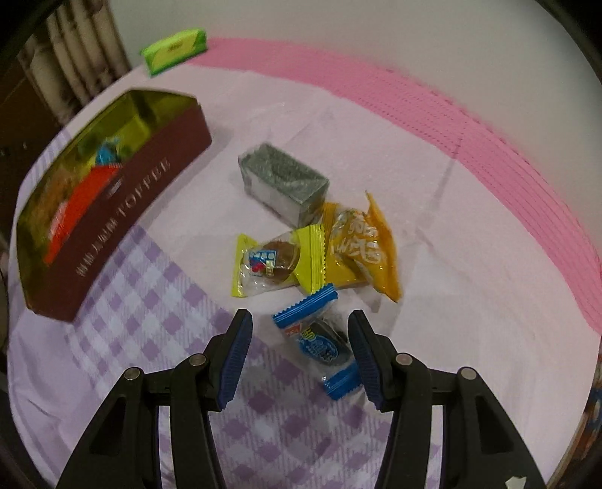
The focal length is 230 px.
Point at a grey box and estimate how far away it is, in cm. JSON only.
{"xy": [284, 181], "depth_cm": 13.8}
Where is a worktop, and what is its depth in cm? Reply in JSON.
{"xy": [433, 263], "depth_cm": 15.0}
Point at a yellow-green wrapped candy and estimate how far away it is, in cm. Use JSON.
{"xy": [277, 260], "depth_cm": 14.5}
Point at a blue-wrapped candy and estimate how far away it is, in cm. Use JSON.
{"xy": [320, 342], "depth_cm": 12.1}
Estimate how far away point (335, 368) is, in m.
0.126
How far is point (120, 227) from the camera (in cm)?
15.2
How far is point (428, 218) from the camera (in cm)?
16.4
